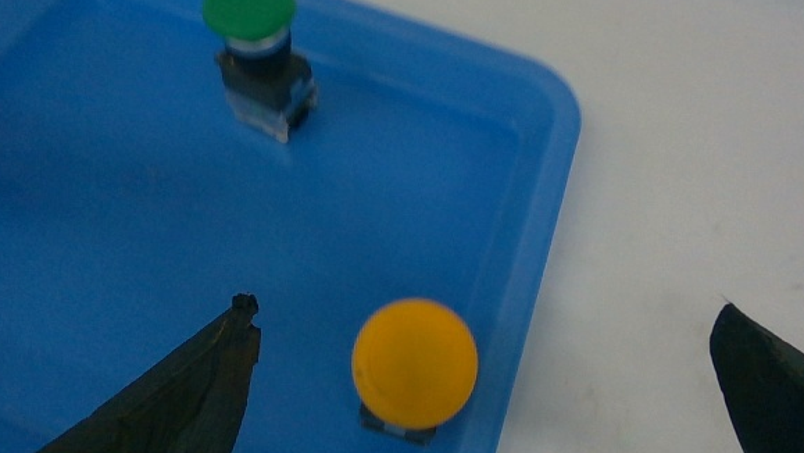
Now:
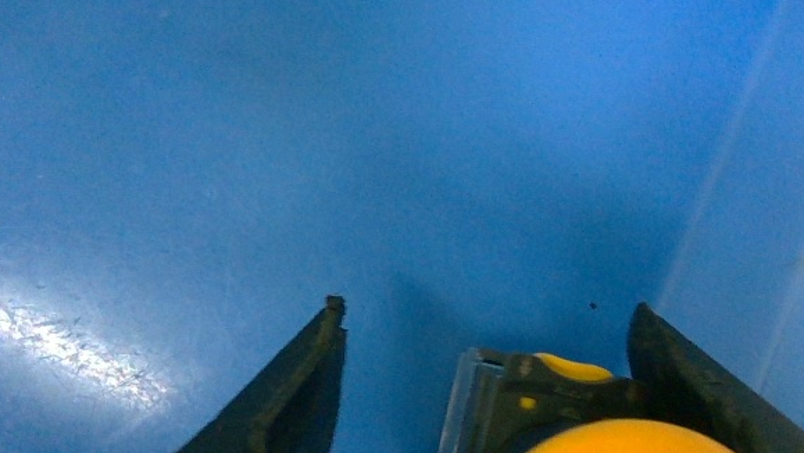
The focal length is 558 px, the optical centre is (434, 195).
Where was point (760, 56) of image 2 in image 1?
[509, 185]
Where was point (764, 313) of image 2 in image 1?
[501, 300]
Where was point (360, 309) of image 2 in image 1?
[311, 341]
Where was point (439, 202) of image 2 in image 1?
[347, 282]
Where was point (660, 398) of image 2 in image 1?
on the gripper
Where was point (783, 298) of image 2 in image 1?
[508, 291]
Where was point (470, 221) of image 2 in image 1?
[364, 289]
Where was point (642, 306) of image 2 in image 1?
on the gripper
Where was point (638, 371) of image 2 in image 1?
on the gripper
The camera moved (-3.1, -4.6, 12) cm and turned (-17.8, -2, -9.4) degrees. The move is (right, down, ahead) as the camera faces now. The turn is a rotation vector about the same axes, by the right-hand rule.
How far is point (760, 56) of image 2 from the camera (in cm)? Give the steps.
Match in image 1: (509, 185)
Lens distortion: small
Corrected for the turn = (509, 185) rotated by (17.8, 2, 9.4) degrees = (549, 20)
Shift in x = 549 − 760 = -211 px
Pixels from centre = 549 − 434 = 115 px
Depth = (focal length × move right − pixels from centre × move ahead) / shift = (558 × (-3.1) − 115 × 12) / (-211) = (-1729.8 − 1380) / (-211) = -3109.8 / (-211) = 14.7 cm
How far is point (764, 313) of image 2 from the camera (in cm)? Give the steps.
Match in image 1: (501, 300)
Lens distortion: small
Corrected for the turn = (501, 300) rotated by (17.8, 2, 9.4) degrees = (516, 137)
Shift in x = 516 − 764 = -248 px
Pixels from centre = 516 − 434 = 82 px
Depth = (focal length × move right − pixels from centre × move ahead) / shift = (558 × (-3.1) − 82 × 12) / (-248) = (-1729.8 − 984) / (-248) = -2713.8 / (-248) = 10.9 cm
